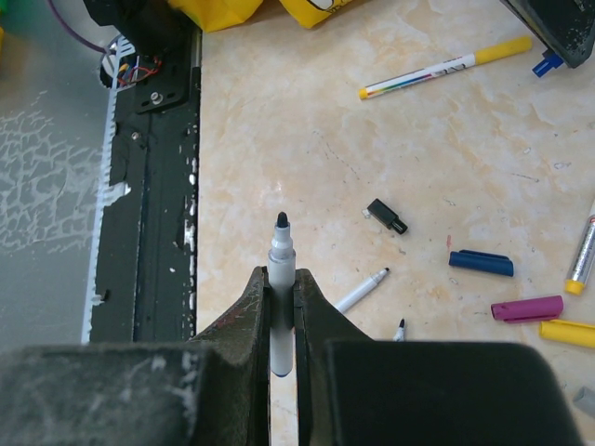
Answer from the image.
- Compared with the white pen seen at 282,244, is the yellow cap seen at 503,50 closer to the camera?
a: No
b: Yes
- a
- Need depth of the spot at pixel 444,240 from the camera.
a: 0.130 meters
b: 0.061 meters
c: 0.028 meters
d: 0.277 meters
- d
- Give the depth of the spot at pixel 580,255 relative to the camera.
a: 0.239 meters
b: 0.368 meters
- a
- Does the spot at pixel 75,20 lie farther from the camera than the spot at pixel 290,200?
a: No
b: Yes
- b
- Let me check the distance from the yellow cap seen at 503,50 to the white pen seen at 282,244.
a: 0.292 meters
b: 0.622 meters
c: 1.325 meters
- a
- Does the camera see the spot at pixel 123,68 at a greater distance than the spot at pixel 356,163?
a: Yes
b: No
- a
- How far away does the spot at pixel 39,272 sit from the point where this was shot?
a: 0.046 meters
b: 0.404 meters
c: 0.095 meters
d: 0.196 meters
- b
